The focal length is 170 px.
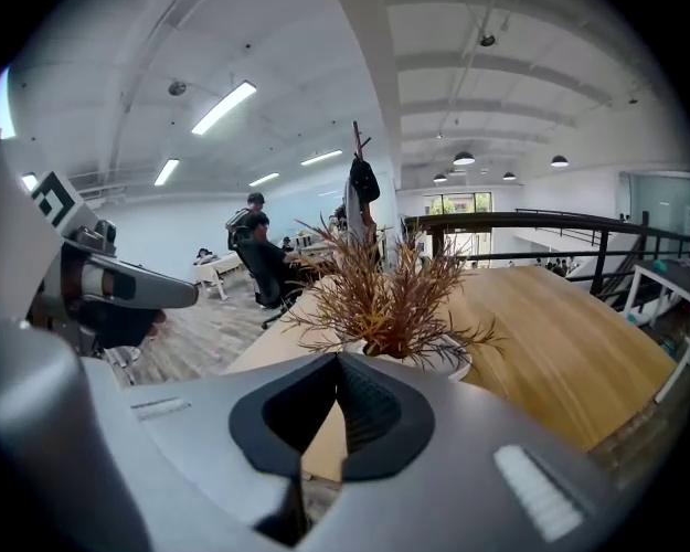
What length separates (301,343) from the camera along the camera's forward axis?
16.17 inches

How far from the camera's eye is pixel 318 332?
44.9cm

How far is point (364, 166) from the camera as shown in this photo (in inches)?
34.65

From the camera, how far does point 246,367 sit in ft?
1.15

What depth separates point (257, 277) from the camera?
1.39 metres

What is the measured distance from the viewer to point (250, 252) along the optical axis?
129.6cm

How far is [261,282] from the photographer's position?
139.7 cm

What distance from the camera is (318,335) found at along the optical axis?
1.445 ft
